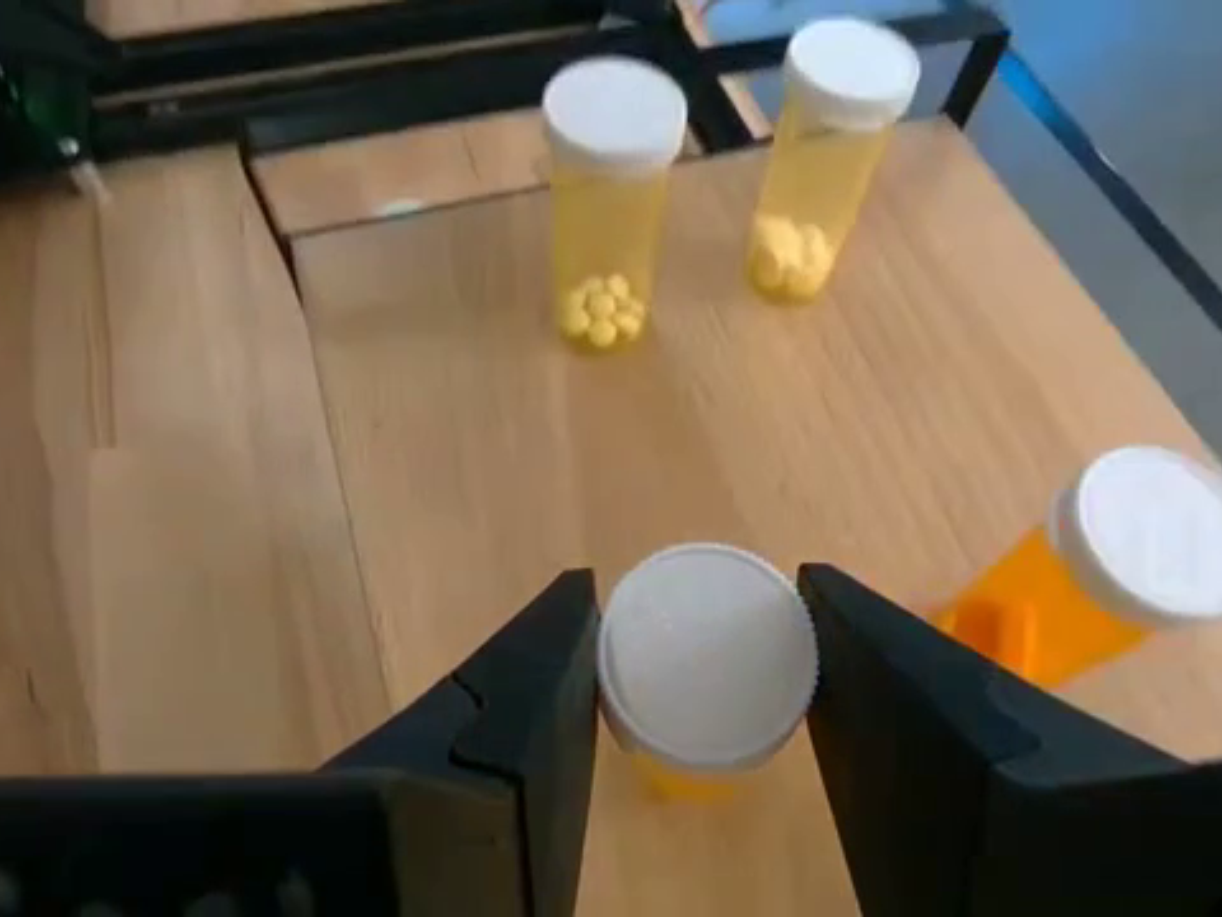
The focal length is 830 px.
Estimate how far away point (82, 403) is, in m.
0.346
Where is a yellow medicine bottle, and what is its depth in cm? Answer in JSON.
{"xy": [851, 62], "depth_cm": 16.2}
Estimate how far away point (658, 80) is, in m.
0.154
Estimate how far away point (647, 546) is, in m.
0.173
